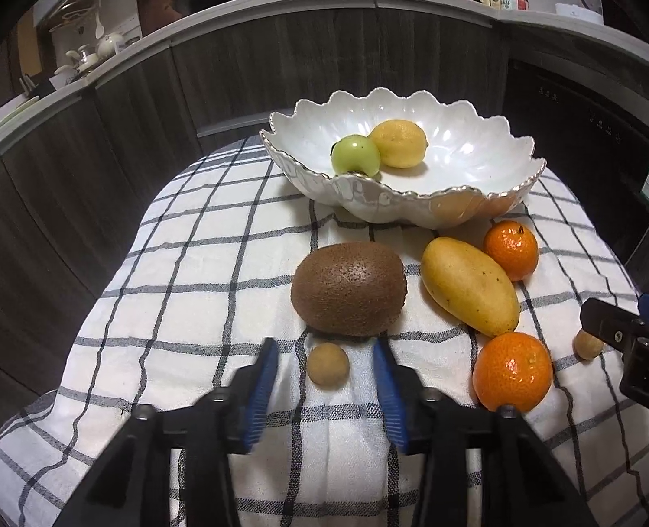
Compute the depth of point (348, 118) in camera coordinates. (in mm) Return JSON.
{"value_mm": 325}

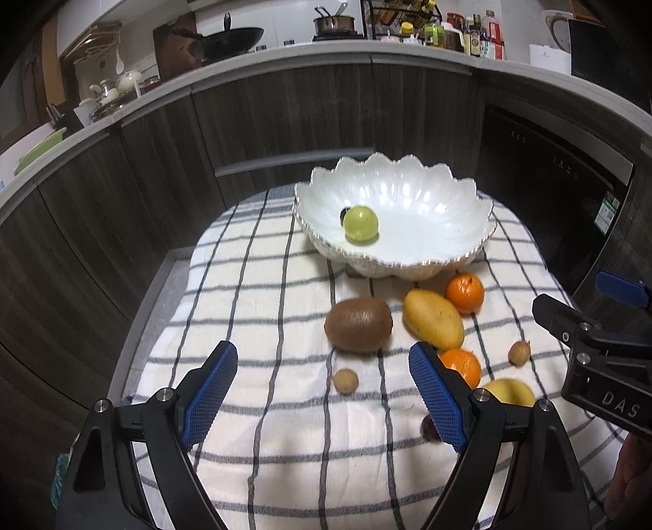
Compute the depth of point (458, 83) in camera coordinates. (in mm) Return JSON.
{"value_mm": 561}

